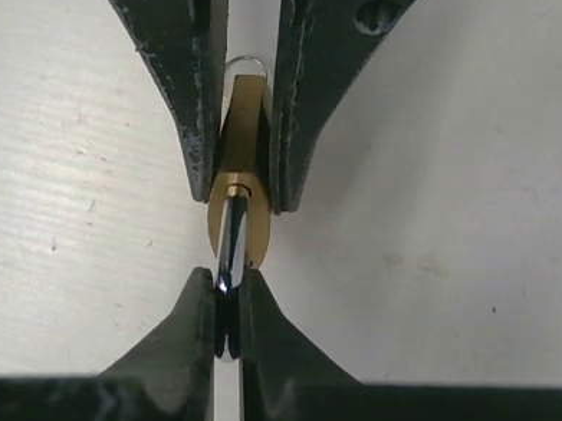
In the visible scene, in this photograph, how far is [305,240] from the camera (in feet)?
0.659

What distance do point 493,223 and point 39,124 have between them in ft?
0.543

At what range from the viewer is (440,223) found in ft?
0.658

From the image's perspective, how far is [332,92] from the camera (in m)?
0.114

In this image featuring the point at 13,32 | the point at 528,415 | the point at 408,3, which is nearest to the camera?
the point at 528,415

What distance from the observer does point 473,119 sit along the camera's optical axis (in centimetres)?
19.7

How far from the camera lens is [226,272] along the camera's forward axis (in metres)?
0.132

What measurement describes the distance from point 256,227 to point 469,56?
0.102m

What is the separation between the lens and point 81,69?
195mm

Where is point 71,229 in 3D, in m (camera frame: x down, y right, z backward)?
(0.007, -0.077, -0.200)

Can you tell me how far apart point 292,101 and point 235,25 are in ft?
0.296

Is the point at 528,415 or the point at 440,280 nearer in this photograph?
the point at 528,415

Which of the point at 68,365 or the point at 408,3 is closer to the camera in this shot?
the point at 408,3

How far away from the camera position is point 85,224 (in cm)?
20.0

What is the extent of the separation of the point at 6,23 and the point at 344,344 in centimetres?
16.8

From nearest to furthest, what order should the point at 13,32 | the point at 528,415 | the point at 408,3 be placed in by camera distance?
the point at 528,415
the point at 408,3
the point at 13,32

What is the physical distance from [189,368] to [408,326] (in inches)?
5.43

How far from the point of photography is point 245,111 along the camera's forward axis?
157 millimetres

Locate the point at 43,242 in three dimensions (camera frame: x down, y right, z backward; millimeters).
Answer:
(12, -88, -200)

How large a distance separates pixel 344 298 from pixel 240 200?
0.077m

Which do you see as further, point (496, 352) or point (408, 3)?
point (496, 352)

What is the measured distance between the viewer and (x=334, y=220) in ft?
0.657

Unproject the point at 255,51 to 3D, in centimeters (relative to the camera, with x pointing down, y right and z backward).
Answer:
(-5.5, -0.9, -19.5)
